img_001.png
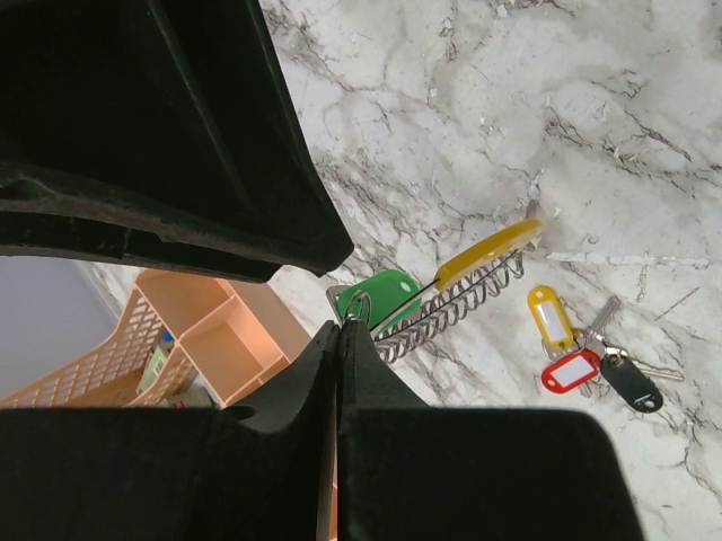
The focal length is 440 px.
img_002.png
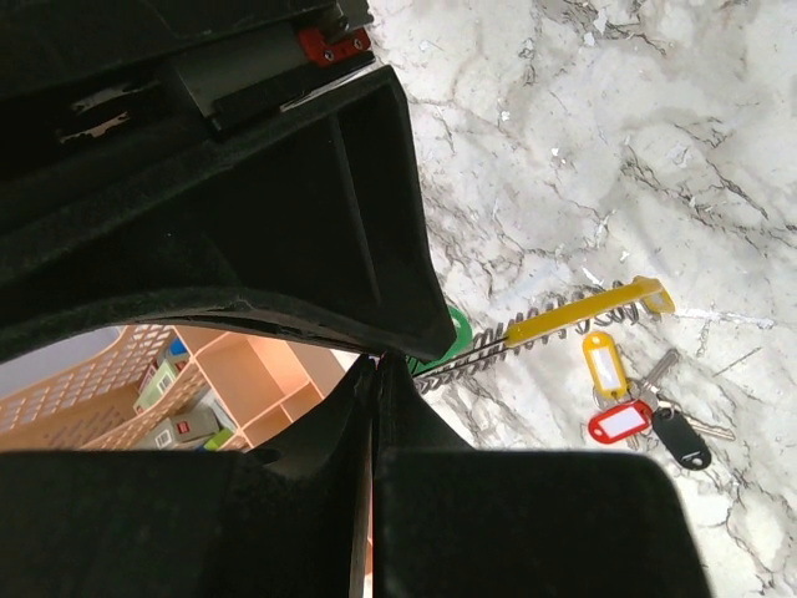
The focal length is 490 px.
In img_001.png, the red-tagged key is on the right.
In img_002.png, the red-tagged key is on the right.
